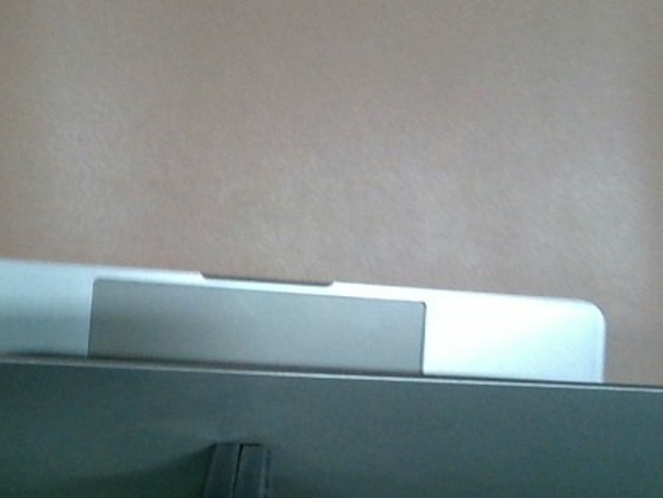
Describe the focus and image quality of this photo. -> Soft, slightly blurry and grainy.
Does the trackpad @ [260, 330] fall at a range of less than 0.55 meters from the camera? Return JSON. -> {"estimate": true}
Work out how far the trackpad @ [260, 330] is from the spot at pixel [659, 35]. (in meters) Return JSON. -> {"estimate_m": 0.235}
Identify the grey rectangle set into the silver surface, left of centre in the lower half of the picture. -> It is the trackpad of a laptop.
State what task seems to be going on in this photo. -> Possibly opening or closing a laptop.
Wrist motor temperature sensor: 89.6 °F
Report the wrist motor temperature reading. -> The wrist motor temperature reads 89.6 °F.
